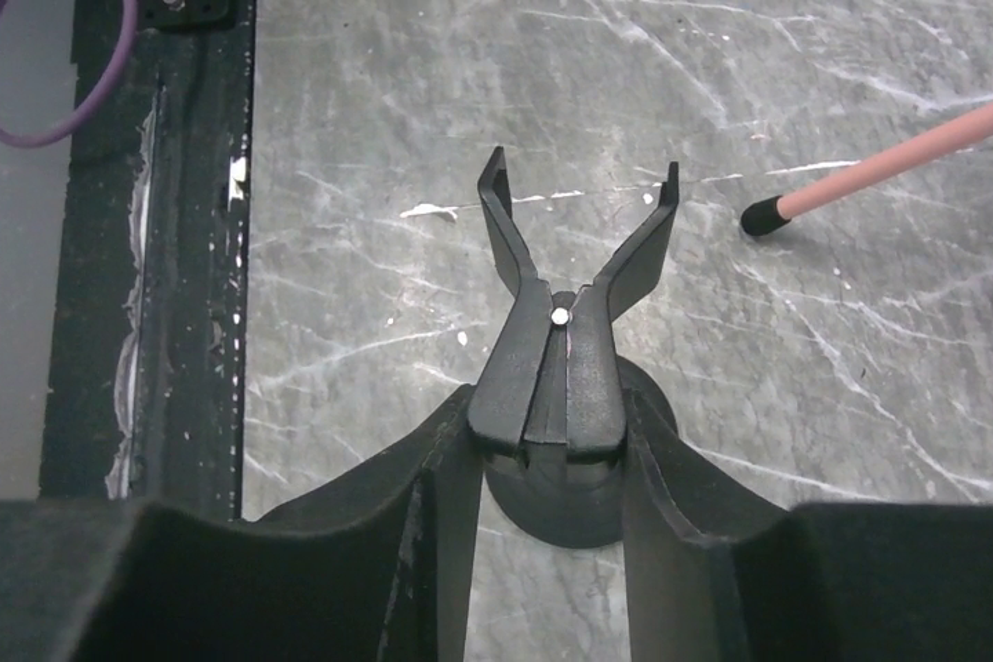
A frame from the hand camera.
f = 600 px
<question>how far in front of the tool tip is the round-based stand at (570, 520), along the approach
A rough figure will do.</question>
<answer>Around 0.05 meters.</answer>
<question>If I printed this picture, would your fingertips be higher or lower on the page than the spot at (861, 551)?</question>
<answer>Higher.</answer>
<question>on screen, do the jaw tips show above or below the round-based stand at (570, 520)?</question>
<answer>Above.</answer>
